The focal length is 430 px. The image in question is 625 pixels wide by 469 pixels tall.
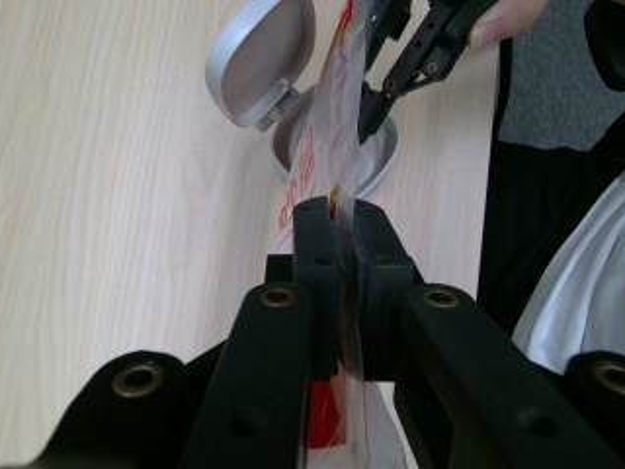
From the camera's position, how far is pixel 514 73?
102.5cm

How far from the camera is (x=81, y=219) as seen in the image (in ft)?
1.235

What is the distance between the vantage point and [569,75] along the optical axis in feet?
3.349

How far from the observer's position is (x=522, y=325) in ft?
1.344

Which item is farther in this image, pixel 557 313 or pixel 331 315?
pixel 557 313

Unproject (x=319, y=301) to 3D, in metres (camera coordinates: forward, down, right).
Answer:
(0.085, 0.014, 0.001)

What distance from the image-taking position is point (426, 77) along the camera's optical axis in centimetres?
25.0

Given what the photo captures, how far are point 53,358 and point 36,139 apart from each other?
7.87 inches

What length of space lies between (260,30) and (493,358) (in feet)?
0.635

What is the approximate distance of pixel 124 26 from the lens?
0.400 metres

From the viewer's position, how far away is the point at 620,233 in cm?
38.7

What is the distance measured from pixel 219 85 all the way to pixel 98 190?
0.227 metres

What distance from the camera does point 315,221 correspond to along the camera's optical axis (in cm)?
10.7

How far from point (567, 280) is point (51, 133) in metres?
0.496

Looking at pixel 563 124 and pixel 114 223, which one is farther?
pixel 563 124

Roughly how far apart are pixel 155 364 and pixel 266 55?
204mm

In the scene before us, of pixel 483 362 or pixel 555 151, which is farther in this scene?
pixel 555 151

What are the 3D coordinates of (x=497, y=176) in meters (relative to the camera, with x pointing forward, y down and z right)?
(0.456, -0.062, 0.198)

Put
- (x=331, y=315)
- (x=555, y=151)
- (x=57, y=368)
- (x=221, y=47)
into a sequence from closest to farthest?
(x=331, y=315), (x=221, y=47), (x=57, y=368), (x=555, y=151)

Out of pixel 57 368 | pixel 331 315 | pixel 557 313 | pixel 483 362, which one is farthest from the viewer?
pixel 557 313

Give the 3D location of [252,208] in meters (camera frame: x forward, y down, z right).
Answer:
(0.374, -0.023, -0.053)

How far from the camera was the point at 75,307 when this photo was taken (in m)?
0.366

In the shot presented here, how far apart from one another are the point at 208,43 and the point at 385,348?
15.13 inches
